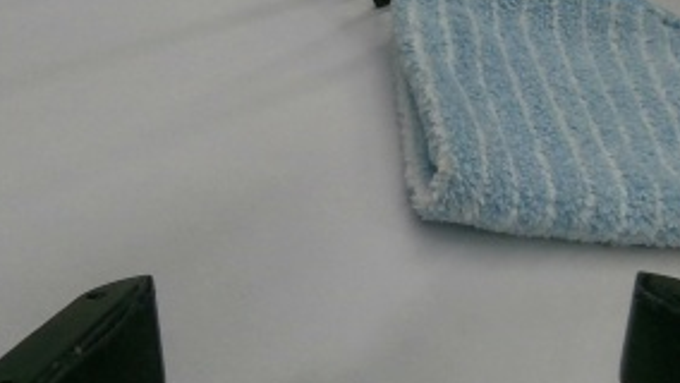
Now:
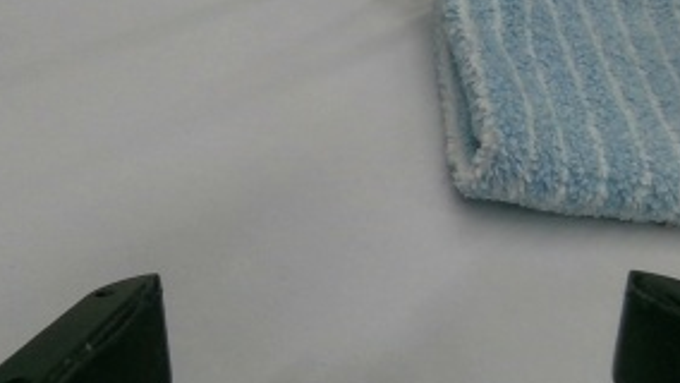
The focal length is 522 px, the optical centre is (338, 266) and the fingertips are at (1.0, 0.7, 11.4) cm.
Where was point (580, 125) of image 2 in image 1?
[528, 152]
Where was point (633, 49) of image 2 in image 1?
[575, 80]
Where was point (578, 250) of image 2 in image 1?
[530, 268]
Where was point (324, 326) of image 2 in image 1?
[294, 340]
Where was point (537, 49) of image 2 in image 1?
[487, 80]
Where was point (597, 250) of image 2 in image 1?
[547, 268]
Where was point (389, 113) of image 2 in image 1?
[350, 138]
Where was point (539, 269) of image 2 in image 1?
[494, 287]
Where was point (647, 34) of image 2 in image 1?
[587, 66]
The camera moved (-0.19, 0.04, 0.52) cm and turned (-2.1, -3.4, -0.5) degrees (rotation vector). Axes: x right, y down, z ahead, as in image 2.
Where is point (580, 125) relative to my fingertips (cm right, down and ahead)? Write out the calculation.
Same point in image 1: (528, 152)
Lens distortion: small, but the shift is too small to rely on once the turn is undone
Depth: about 17.8 cm
Right of the camera = (x - centre x) * depth / focal length = (580 - 338) * 17.8 / 522 = 8.3 cm
Down from the camera = (y - centre y) * depth / focal length = (125 - 266) * 17.8 / 522 = -4.8 cm
Offset = (right, down, depth) - fingertips = (8.3, -4.8, 17.8) - (1.0, 0.7, 11.4) = (7.3, -5.5, 6.4) cm
Would the fingertips close on that exact spot? no
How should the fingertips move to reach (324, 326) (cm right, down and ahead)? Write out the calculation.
Same point in image 1: (294, 340)
Lens distortion: small
Corrected for the turn = (294, 340) rotated by (2.1, 3.4, 0.5) degrees = (325, 320)
Parallax in y = 320 - 326 = -6 px, too small to triangulate
Depth: about 14.7 cm
Right of the camera = (x - centre x) * depth / focal length = (324 - 338) * 14.7 / 522 = -0.4 cm
Down from the camera = (y - centre y) * depth / focal length = (326 - 266) * 14.7 / 522 = 1.7 cm
Offset = (right, down, depth) - fingertips = (-0.4, 1.7, 14.7) - (1.0, 0.7, 11.4) = (-1.4, 1.0, 3.3) cm
Would the fingertips close on that exact spot? no
